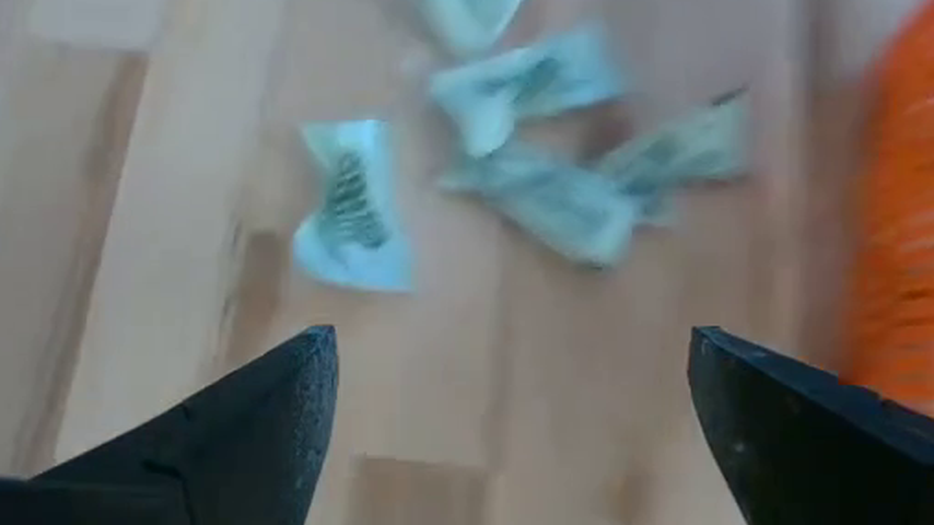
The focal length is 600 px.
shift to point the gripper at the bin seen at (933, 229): right: 11.1 cm and up: 0.6 cm
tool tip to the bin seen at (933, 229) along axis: 4.9 cm
